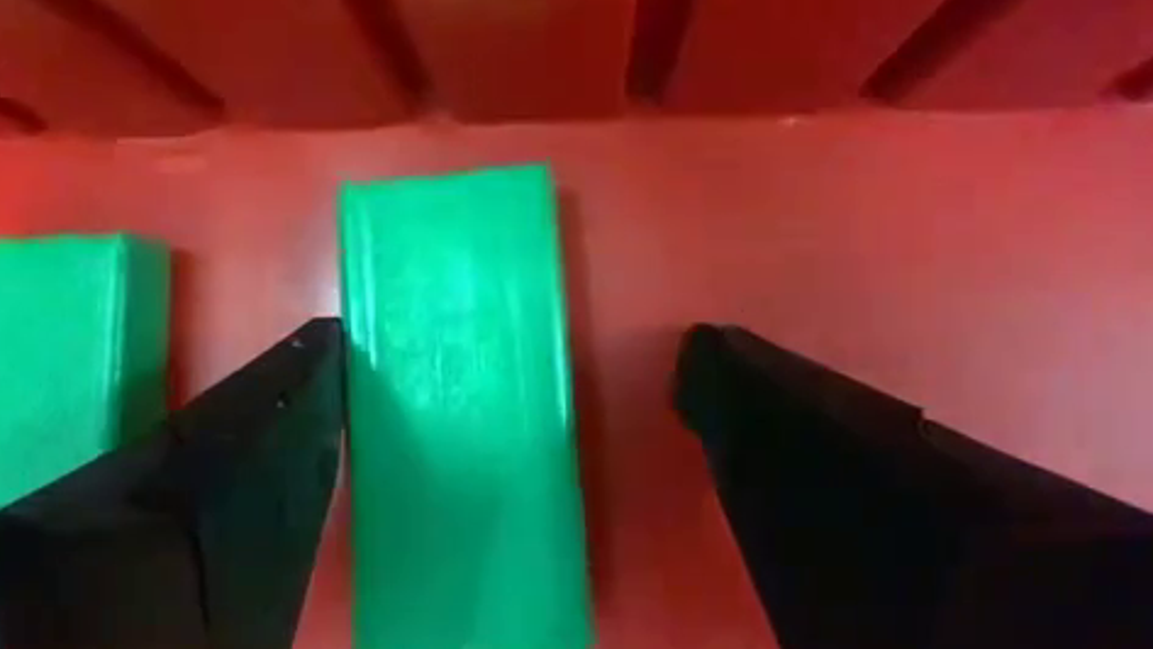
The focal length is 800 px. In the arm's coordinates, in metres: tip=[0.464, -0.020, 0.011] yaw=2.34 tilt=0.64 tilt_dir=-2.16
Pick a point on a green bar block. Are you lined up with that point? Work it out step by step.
Green bar block: at (471, 540)
Spot straight below the gripper: (538, 361)
Error right in the image ≈ -0.008 m
Error up in the image ≈ -0.023 m
Image right, in the arm's axes = (cos(yaw), sin(yaw)) = (cos(2.34), sin(2.34)) = (-0.696, 0.718)
Image up, in the arm's axes = (-sin(yaw), cos(yaw)) = (-0.718, -0.696)
Move = error right · image right + error up · image up = -0.008 · (-0.696, 0.718) + (-0.023) · (-0.718, -0.696) = (0.022, 0.010) m
Goal = tip + move = (0.464, -0.020) + (0.022, 0.010) = (0.486, -0.010) m
Distance to move = √(0.022² + 0.010²) = 0.024 m
Lined up (within 0.02 m)? 0.024 ≥ 0.02, so no
